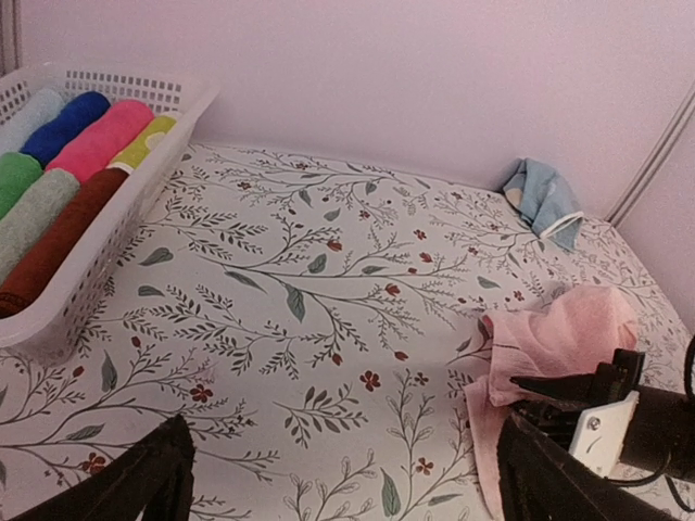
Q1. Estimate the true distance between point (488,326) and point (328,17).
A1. Around 396mm.

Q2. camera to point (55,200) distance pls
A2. Around 216mm.

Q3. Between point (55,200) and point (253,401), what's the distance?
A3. Around 209mm.

